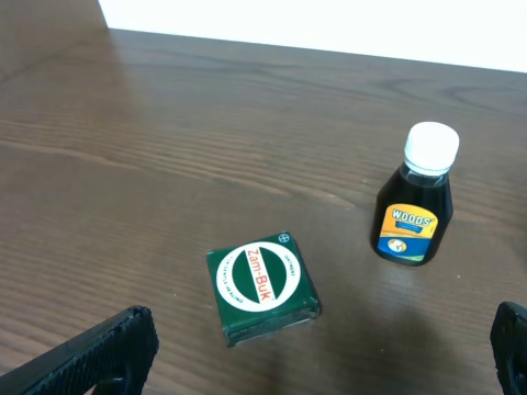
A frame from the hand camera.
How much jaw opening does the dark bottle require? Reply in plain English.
Close to 46 mm.
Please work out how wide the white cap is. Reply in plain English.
Looks like 30 mm.
